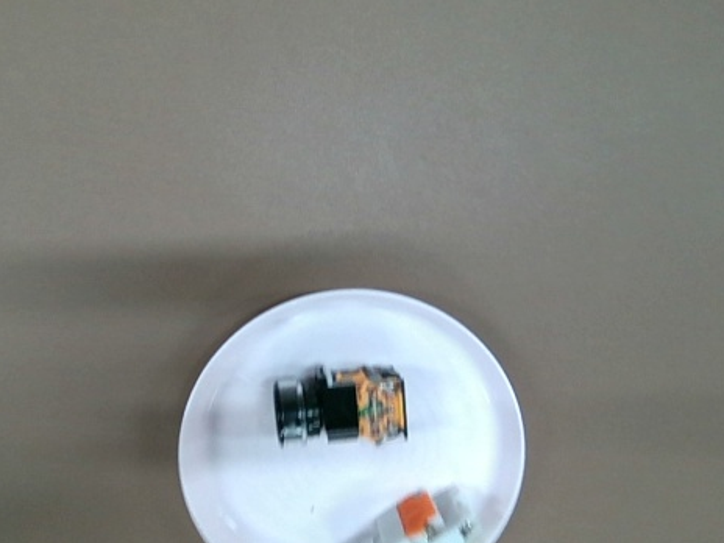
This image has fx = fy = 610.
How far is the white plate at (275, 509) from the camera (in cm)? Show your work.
Physical span ≈ 18.6 cm
Edge pixels: (180, 452), (523, 452)
Apparent span = 523 − 180 = 343 px
Depth = focal length × physical span / apparent span = 610 × 18.6 / 343 = 33.1 cm
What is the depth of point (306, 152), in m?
0.31
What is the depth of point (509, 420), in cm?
32.5
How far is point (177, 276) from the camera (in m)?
0.32
